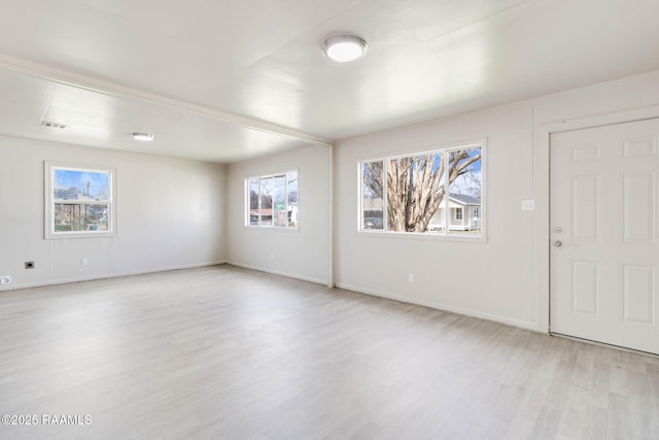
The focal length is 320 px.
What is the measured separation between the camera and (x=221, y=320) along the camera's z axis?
3.75 metres

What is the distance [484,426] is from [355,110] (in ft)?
10.8

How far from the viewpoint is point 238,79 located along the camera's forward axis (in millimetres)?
2994

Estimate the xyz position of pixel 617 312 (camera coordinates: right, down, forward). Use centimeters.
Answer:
(272, 88, 299)

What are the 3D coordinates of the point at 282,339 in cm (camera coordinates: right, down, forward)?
(-48, 121, 321)

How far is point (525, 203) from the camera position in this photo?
3.50 meters

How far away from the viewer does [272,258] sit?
22.3 ft

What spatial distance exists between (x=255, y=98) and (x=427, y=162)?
2.51 meters

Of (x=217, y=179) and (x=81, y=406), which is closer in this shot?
(x=81, y=406)

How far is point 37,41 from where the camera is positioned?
232cm

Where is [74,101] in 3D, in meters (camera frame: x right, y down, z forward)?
(-2.85, -1.32, 3.54)

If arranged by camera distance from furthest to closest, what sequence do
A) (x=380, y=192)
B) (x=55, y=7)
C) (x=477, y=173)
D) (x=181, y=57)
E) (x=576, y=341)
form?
1. (x=380, y=192)
2. (x=477, y=173)
3. (x=576, y=341)
4. (x=181, y=57)
5. (x=55, y=7)

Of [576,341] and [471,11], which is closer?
[471,11]

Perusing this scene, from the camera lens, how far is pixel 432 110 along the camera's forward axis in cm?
386

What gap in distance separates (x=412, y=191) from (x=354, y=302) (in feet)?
6.08

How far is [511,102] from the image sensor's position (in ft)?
11.7

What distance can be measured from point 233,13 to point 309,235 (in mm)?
4283

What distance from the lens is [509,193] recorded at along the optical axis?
362cm

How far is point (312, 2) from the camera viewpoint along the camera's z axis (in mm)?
1899

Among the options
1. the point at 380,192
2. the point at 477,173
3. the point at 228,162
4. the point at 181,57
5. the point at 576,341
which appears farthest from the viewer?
the point at 228,162

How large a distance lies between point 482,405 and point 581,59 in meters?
2.78

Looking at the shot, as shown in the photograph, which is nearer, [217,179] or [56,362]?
[56,362]

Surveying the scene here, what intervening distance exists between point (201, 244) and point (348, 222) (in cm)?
414
